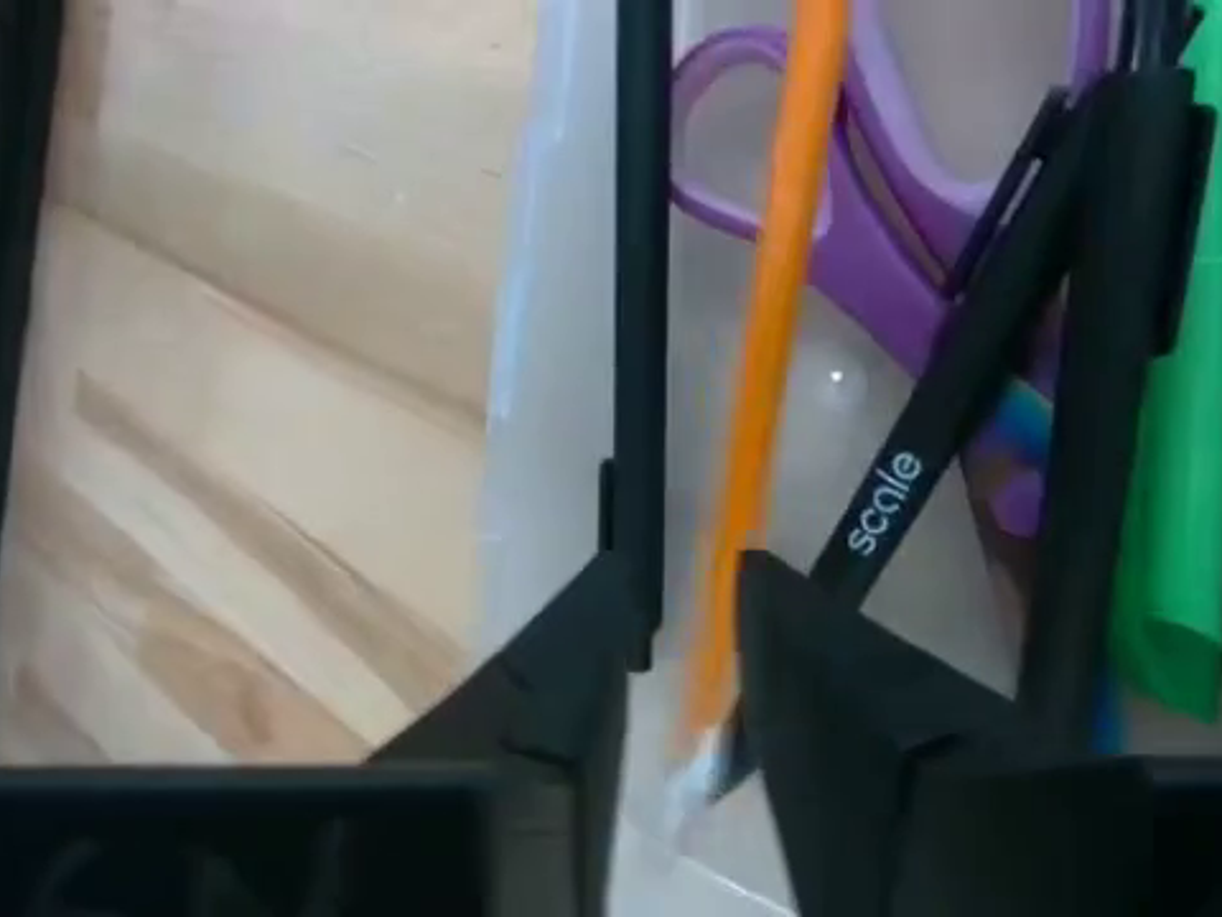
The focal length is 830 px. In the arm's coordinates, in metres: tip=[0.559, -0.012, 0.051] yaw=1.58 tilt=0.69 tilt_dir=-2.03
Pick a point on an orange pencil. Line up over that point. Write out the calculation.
Orange pencil: at (813, 72)
Spot straight below the gripper: (845, 544)
Error right in the picture ~ 0.000 m
Error up in the picture ~ 0.078 m
Picture right, in the arm's axes = (cos(yaw), sin(yaw)) = (cos(1.58), sin(1.58)) = (-0.009, 1.000)
Picture up, in the arm's axes = (-sin(yaw), cos(yaw)) = (-1.000, -0.009)
Move = error right * picture right + error up * picture up = 0.000 * (-0.009, 1.000) + 0.078 * (-1.000, -0.009) = (-0.078, -0.001) m
Target = tip + move = (0.559, -0.012) + (-0.078, -0.001) = (0.481, -0.013) m
Length of the move = sqrt((-0.078)**2 + (-0.001)**2) = 0.078 m
Already lined up (within 0.02 m)? 0.078 >= 0.02, so no
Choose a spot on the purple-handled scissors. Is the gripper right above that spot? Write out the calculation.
Purple-handled scissors: at (882, 253)
Spot straight below the gripper: (845, 544)
Error right in the picture ~ 0.009 m
Error up in the picture ~ 0.049 m
Picture right, in the arm's axes = (cos(yaw), sin(yaw)) = (cos(1.58), sin(1.58)) = (-0.009, 1.000)
Picture up, in the arm's axes = (-sin(yaw), cos(yaw)) = (-1.000, -0.009)
Move = error right * picture right + error up * picture up = 0.009 * (-0.009, 1.000) + 0.049 * (-1.000, -0.009) = (-0.049, 0.009) m
Target = tip + move = (0.559, -0.012) + (-0.049, 0.009) = (0.510, -0.003) m
Length of the move = sqrt((-0.049)**2 + 0.009**2) = 0.050 m
Lined up (within 0.02 m)? 0.050 >= 0.02, so no
